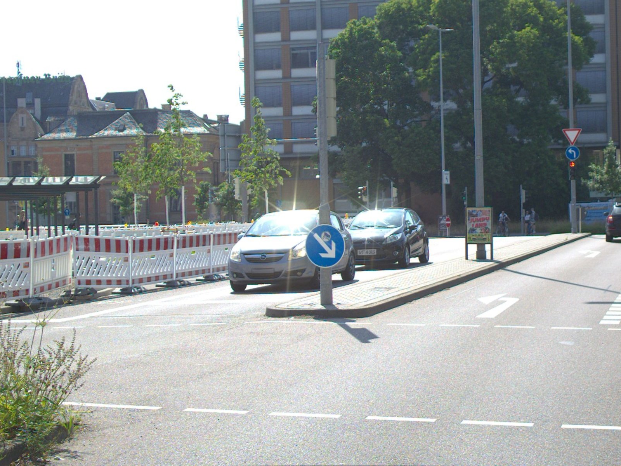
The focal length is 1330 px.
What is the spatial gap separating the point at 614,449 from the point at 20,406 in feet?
12.3

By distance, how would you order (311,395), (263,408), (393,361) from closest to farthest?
(263,408), (311,395), (393,361)

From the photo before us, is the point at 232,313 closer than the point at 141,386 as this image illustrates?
No

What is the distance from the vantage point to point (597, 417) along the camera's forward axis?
9614 mm

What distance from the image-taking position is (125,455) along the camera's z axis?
8.11 metres

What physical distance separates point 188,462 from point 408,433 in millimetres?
1722

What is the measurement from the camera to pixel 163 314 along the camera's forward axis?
64.8 feet

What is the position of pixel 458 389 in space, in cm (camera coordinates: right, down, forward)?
(124, 130, 1114)

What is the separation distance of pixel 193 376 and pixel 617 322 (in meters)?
7.09

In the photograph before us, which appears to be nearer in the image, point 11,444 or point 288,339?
point 11,444

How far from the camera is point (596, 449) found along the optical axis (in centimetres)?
839

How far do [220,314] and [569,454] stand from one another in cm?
1153

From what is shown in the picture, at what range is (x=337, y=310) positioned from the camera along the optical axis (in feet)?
59.0

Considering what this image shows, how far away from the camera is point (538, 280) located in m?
25.8

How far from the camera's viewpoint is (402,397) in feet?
34.9

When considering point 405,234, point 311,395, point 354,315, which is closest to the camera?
point 311,395

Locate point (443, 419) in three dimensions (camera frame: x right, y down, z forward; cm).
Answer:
(95, 133, 954)

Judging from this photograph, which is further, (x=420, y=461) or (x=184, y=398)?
(x=184, y=398)

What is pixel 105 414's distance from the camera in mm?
9495

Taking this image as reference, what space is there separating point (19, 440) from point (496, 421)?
3.44 meters

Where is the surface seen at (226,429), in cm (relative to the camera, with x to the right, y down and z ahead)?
(-58, 133, 910)

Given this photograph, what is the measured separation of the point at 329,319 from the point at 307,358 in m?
4.46

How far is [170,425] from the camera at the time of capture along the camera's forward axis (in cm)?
928
